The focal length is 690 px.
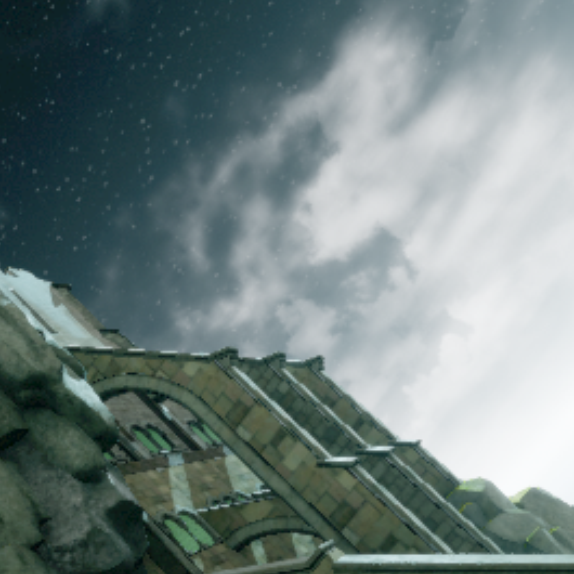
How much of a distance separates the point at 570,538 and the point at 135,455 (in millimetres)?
17957

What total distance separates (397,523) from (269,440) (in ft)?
17.8

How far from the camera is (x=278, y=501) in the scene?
2398cm

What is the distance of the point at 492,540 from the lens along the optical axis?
2647cm

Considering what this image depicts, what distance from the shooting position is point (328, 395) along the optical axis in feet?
108

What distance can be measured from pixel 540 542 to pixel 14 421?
19866 mm

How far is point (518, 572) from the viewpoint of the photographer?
643 inches

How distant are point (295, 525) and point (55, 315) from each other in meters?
19.5

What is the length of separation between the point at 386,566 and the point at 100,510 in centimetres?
812

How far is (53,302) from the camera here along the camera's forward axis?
3838 cm

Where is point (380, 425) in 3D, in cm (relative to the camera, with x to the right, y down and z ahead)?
(440, 671, 3159)

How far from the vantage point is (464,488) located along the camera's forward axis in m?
29.2

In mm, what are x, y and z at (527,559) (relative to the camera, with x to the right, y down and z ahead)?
(6144, 7033, 16501)

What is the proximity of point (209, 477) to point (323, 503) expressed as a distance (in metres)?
6.86

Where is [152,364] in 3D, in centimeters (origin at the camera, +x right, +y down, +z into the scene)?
(-512, 326, 2692)

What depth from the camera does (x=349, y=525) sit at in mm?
22692

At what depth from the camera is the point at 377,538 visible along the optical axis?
72.9 ft

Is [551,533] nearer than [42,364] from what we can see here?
No

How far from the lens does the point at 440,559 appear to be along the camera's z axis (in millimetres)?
17404
